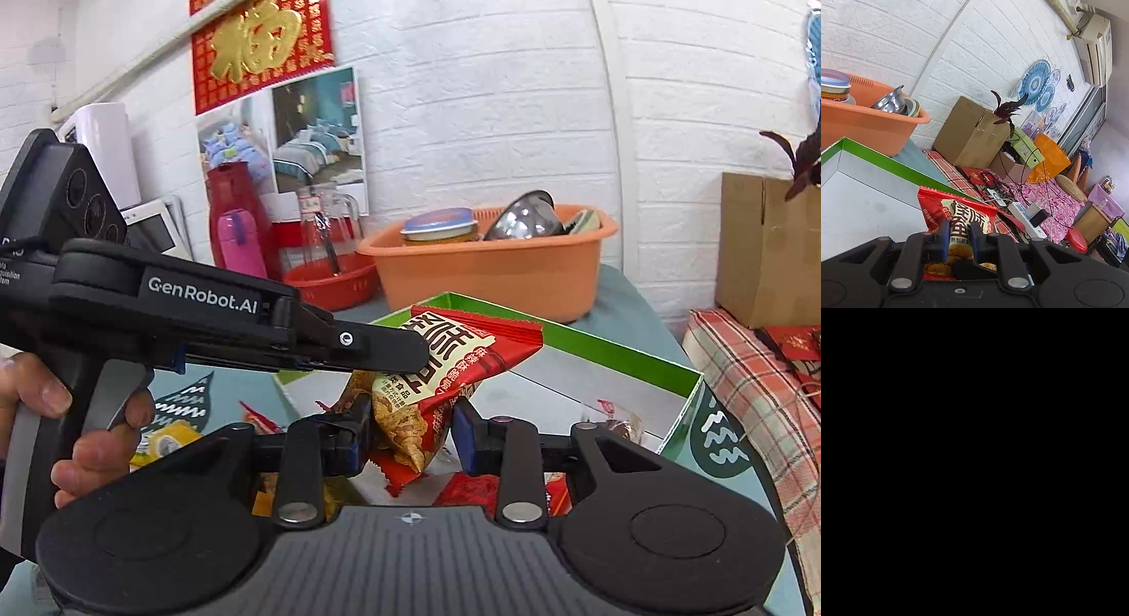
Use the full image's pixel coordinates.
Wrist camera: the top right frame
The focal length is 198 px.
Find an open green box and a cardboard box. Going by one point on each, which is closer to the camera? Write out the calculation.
Open green box: at (840, 145), depth: about 26.3 cm
Cardboard box: at (970, 132), depth: about 71.0 cm
Depths: 26.3 < 71.0
Answer: open green box
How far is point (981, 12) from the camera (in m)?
0.50
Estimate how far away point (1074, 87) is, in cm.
129.6
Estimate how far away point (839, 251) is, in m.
0.19
